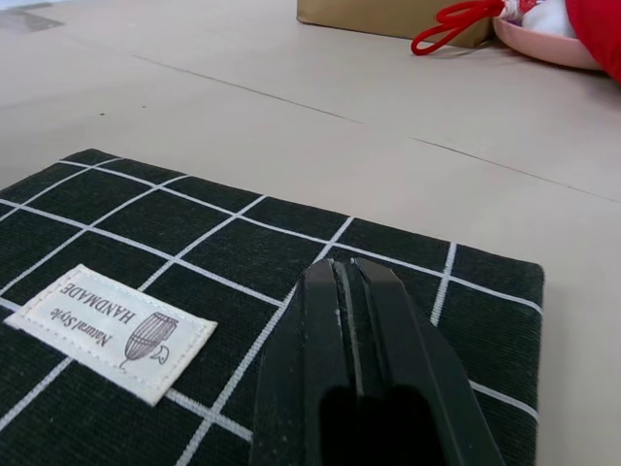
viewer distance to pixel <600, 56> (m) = 0.279
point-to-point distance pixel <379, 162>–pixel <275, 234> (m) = 0.102
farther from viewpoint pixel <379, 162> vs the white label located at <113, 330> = pixel <379, 162>
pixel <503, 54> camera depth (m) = 0.364
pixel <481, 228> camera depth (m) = 0.166
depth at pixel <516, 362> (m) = 0.095
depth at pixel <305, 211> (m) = 0.144
